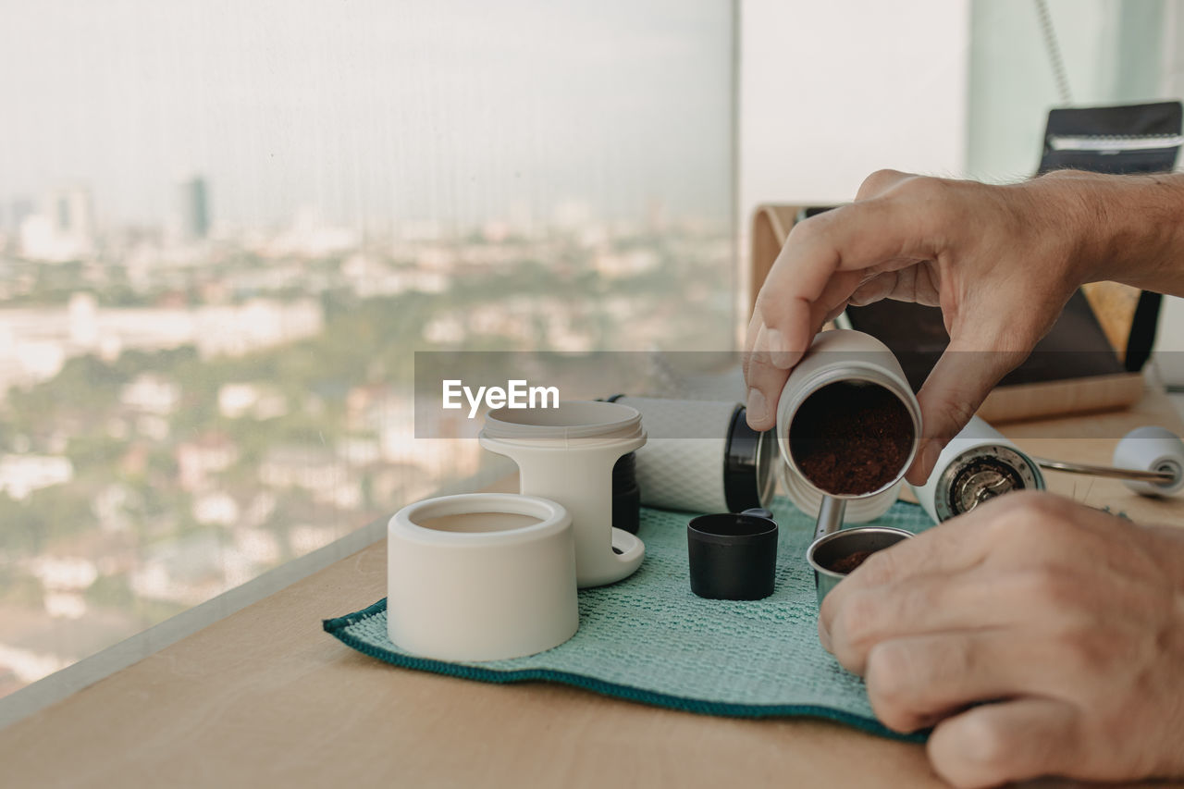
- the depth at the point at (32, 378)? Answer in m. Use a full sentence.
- From the lens, the point at (32, 378) is about 0.490 metres away.
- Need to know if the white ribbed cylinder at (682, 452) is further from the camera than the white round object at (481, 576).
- Yep
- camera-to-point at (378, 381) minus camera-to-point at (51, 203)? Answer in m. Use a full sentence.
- The difference in camera distance, the point at (378, 381) minus the point at (51, 203), is 0.191 metres.
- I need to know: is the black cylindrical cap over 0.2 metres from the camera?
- Yep
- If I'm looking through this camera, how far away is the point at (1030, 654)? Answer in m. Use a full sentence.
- From the viewpoint of this photo, the point at (1030, 654) is 0.423 metres away.
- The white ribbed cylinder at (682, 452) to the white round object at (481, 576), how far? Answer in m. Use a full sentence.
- The distance from the white ribbed cylinder at (682, 452) to the white round object at (481, 576) is 0.217 metres.
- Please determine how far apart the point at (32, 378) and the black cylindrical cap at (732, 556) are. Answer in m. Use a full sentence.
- The vector from the point at (32, 378) to the black cylindrical cap at (732, 556) has a length of 0.275 metres.
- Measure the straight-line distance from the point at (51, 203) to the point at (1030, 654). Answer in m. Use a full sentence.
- The segment joining the point at (51, 203) and the point at (1030, 654) has a length of 0.373 metres.
